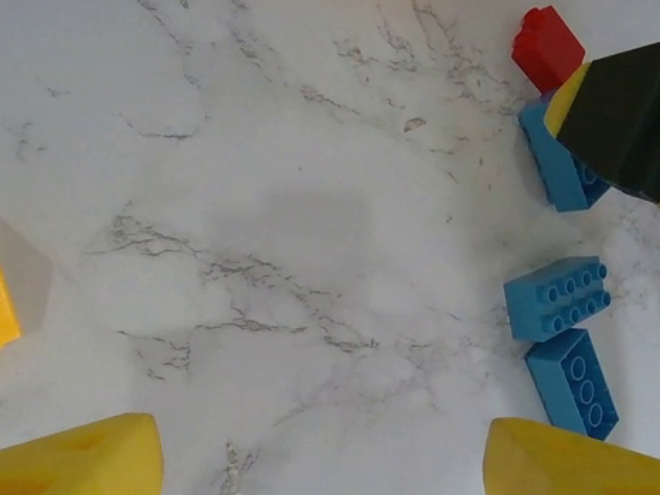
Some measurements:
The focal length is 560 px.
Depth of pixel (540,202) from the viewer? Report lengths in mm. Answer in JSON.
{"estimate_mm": 321}
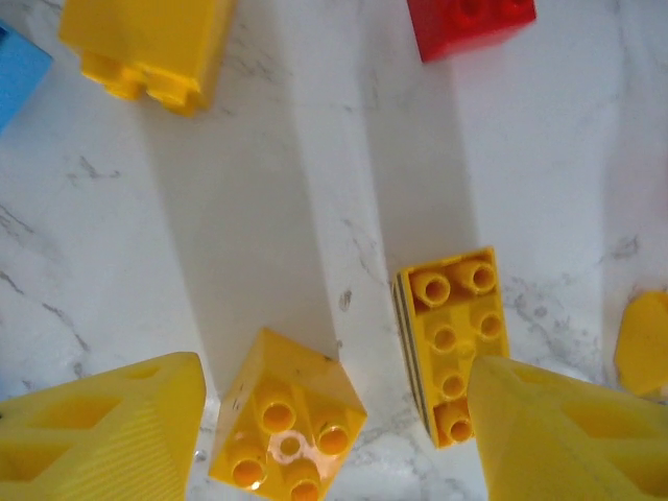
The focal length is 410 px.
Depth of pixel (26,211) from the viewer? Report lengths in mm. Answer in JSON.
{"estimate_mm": 123}
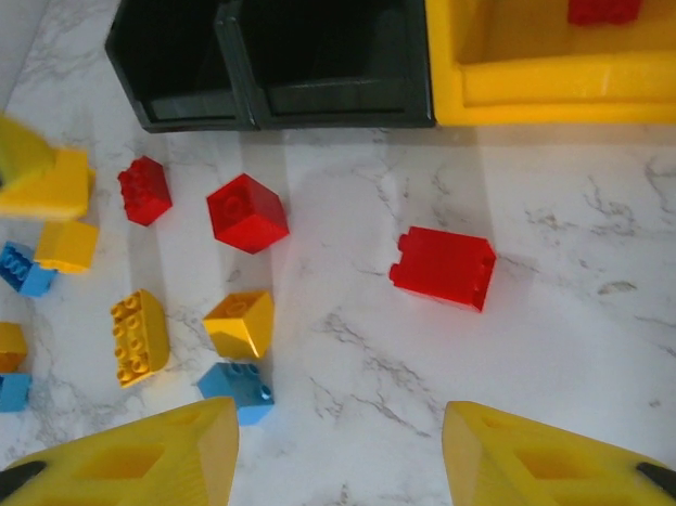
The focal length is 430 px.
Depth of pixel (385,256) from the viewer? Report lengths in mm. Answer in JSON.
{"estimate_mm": 249}
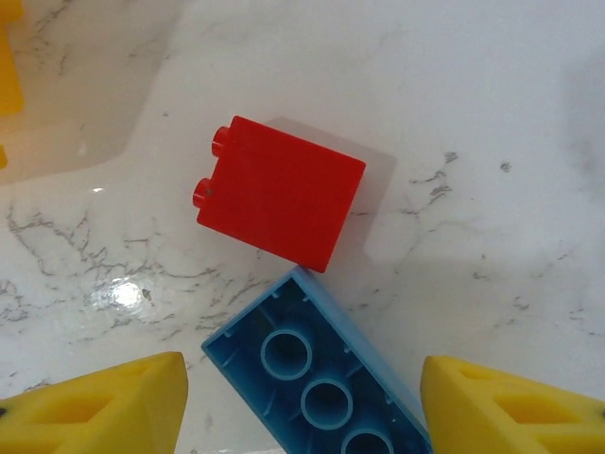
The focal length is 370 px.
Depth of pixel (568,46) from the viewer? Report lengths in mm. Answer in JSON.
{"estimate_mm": 105}
